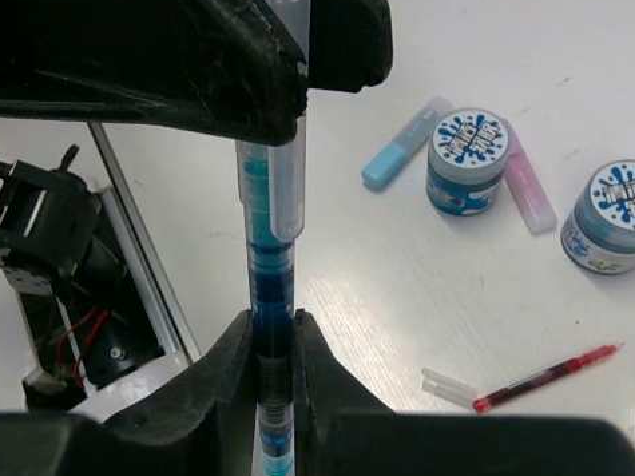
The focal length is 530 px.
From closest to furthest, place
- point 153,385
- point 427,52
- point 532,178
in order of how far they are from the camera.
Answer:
point 153,385
point 532,178
point 427,52

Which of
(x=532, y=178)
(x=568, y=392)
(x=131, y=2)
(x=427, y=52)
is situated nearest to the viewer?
(x=131, y=2)

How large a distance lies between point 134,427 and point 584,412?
39.7cm

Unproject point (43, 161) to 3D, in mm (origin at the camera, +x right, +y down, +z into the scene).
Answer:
(-309, -87, 579)

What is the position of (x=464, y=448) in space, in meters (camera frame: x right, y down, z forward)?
(0.009, 0.013, 0.033)

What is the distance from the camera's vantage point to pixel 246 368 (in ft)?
0.323

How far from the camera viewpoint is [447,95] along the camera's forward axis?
0.539m

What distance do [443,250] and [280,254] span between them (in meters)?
0.375

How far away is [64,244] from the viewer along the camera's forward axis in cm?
37.7

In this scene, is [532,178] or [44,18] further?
[532,178]

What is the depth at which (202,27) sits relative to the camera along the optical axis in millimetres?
74

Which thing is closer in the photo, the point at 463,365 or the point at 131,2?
the point at 131,2

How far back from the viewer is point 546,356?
40.6 centimetres

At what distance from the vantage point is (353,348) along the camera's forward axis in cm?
43.1

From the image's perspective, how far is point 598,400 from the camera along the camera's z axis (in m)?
0.386

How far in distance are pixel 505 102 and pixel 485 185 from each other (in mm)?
138

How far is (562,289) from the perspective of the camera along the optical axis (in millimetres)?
429

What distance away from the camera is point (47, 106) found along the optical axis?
0.321 ft

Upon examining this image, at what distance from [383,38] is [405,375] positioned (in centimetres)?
36.6

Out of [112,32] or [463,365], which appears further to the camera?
[463,365]

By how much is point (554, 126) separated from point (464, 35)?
14.8 centimetres

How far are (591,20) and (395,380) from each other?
0.428 meters

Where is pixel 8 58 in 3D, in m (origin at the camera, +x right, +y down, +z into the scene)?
(-0.064, -0.037, 0.106)
